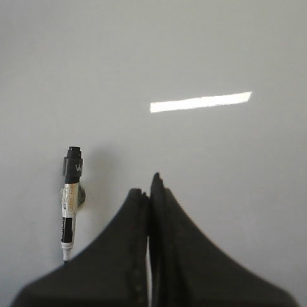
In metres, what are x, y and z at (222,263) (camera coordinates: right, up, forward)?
(0.016, -0.025, 0.073)

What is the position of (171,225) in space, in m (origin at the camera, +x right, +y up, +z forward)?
(0.005, -0.021, 0.093)

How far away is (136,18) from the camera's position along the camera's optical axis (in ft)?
1.241

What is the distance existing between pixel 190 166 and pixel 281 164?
0.115 metres

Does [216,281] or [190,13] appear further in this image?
[190,13]

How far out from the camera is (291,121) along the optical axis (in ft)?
1.293

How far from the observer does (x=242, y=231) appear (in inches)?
15.72

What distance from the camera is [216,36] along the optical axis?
1.263 ft

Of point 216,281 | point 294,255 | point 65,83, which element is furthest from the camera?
point 294,255

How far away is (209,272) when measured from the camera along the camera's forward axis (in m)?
0.068

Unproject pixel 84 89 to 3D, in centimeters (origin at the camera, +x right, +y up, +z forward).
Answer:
(-8.4, 7.8, 37.9)

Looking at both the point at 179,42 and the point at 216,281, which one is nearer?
the point at 216,281

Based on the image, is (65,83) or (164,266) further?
(65,83)

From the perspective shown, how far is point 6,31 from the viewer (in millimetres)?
370

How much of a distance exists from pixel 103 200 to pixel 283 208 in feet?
0.736

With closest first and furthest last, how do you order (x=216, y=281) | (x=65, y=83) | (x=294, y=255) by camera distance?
(x=216, y=281) → (x=65, y=83) → (x=294, y=255)

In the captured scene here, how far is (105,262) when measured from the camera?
0.071 m

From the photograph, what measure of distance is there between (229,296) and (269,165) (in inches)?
14.27

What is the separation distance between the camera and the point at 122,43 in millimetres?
379

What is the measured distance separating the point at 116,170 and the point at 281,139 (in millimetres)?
209

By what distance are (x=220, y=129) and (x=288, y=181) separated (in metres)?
0.107

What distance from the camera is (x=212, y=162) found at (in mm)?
393

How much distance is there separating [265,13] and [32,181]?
0.354 metres
